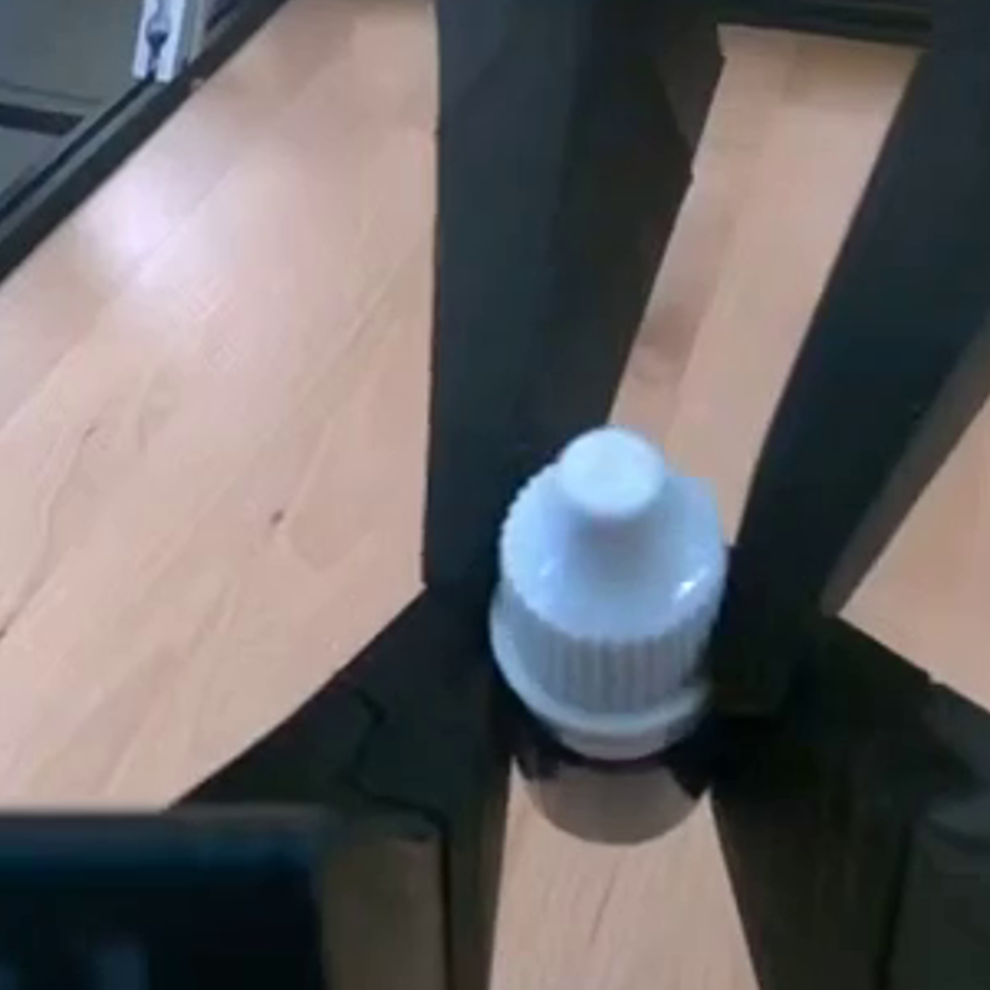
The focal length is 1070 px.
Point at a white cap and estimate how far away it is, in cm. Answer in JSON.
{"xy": [613, 541], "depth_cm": 7.6}
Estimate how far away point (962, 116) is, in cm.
7.6
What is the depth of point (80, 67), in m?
1.940
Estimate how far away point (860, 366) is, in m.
0.077
